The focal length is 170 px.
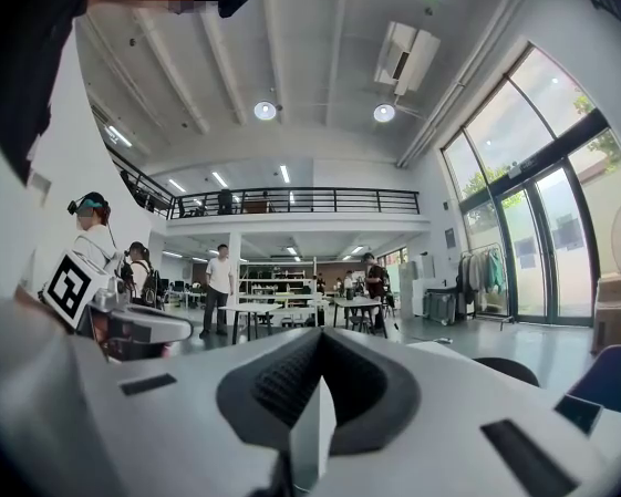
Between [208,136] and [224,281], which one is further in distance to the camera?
[208,136]

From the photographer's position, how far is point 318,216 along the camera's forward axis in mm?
4149

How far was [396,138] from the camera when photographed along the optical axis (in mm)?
4901

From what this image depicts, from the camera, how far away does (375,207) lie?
454.5 cm

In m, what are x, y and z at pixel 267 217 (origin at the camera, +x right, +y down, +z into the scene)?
(-1.097, -0.782, 4.169)

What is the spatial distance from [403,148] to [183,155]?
303.71 inches

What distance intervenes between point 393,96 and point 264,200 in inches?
188.94

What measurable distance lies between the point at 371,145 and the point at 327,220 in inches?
130.85

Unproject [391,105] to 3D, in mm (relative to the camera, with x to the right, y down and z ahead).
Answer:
(1873, -3430, 3006)

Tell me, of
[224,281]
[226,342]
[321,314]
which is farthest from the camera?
[321,314]

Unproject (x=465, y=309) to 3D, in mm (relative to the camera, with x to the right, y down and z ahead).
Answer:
(3355, 1358, 2701)

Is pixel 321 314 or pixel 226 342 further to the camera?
pixel 321 314

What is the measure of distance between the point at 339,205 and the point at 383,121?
2583mm

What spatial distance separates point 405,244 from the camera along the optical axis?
5402mm

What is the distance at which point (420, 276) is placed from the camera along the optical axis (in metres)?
4.171

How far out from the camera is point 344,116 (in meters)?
4.446

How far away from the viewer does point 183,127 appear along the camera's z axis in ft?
14.798

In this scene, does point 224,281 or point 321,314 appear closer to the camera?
point 224,281

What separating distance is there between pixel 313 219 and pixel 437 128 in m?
4.275

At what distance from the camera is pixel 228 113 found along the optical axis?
438.1 centimetres

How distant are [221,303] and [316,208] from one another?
3.515 metres

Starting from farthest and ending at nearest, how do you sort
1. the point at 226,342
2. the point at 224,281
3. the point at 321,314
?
the point at 321,314 → the point at 224,281 → the point at 226,342

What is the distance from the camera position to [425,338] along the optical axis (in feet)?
7.727
